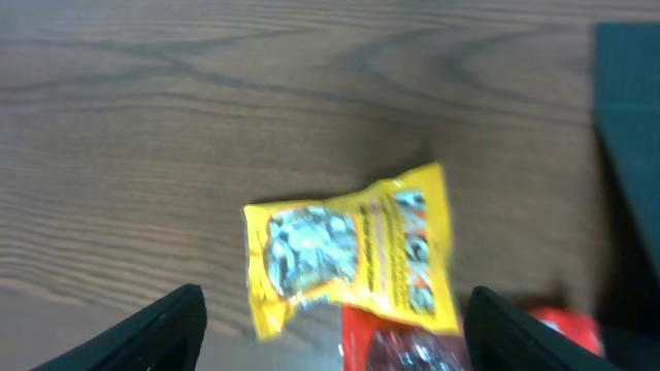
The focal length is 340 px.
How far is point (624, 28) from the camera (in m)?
0.274
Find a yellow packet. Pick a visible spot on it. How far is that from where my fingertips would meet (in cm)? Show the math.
Where the fingertips would meet: at (329, 304), depth ≈ 9.5 cm
Yellow packet: at (352, 248), depth ≈ 23.5 cm
Ahead = object depth - fingertip depth = 23.5 - 9.5 = 14.0 cm
Right of the fingertips ≈ 1.5 cm
Down from the fingertips ≈ 1.1 cm
Straight-line distance = √(ahead² + right² + down²) = √(14.0² + 1.5² + 1.1²) = 14.1 cm
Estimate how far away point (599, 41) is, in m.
0.275
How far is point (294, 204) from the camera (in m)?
0.269
